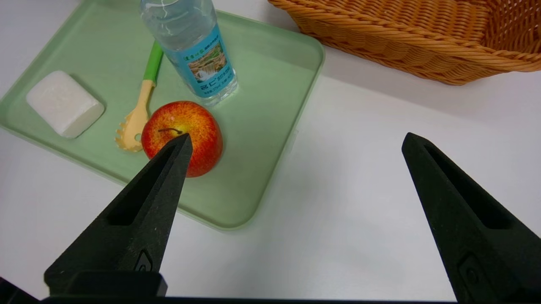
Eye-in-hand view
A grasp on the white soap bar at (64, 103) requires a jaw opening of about 5.9 cm.
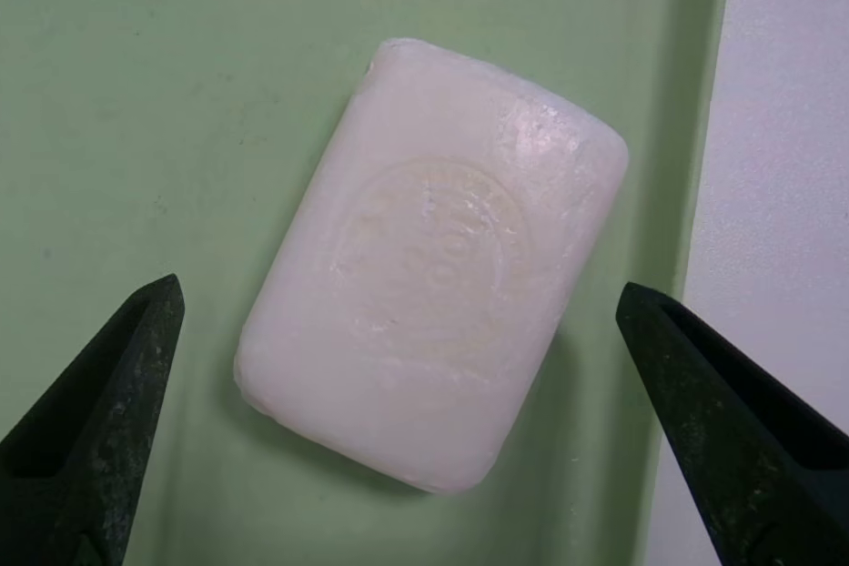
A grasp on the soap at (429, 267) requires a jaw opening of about 5.8 cm.
